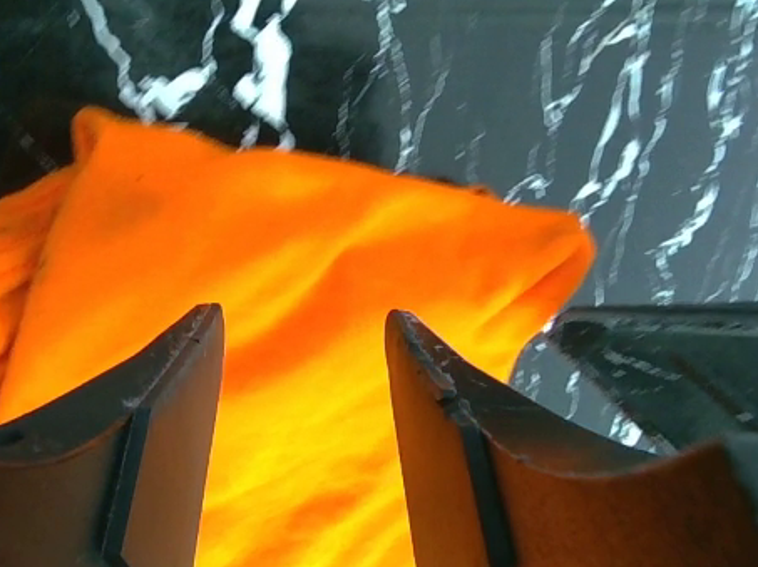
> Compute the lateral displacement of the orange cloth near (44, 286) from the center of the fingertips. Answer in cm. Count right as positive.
-6.0
